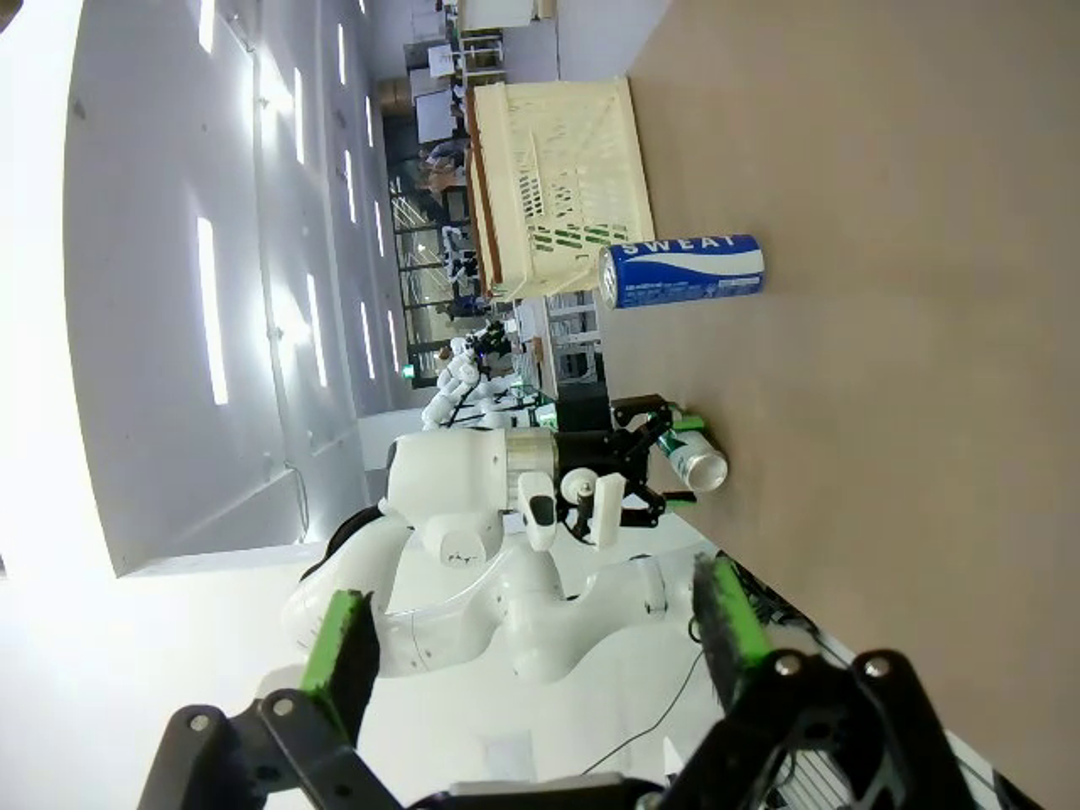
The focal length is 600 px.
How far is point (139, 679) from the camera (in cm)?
188.2
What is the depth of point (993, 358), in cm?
24.2
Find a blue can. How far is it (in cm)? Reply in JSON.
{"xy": [665, 270], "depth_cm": 45.7}
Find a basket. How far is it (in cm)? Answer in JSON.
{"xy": [561, 159], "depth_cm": 68.9}
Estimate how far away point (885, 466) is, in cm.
34.9
